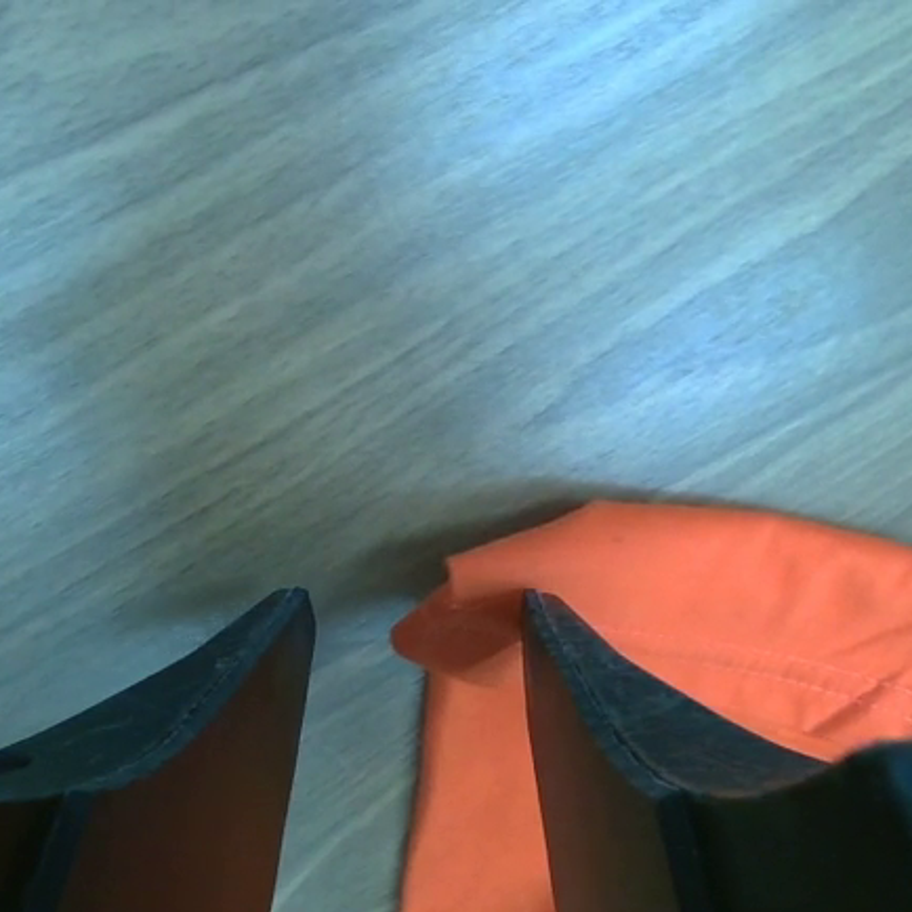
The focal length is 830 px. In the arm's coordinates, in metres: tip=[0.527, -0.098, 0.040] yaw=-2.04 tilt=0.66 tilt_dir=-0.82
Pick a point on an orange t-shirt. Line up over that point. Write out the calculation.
Orange t-shirt: at (736, 620)
Spot straight below the gripper: (395, 572)
Offset right in the picture ≈ 0.077 m
Offset up in the picture ≈ -0.018 m
Picture right, in the arm's axes = (cos(yaw), sin(yaw)) = (cos(-2.04), sin(-2.04)) = (-0.452, -0.892)
Picture up, in the arm's axes = (-sin(yaw), cos(yaw)) = (0.892, -0.452)
Move = offset right * picture right + offset up * picture up = 0.077 * (-0.452, -0.892) + (-0.018) * (0.892, -0.452) = (-0.051, -0.061) m
Goal = tip + move = (0.527, -0.098) + (-0.051, -0.061) = (0.476, -0.159) m
Distance to move = sqrt((-0.051)^2 + (-0.061)^2) = 0.080 m
Lined up before the move (within 0.02 m)? 0.080 >= 0.02, so no
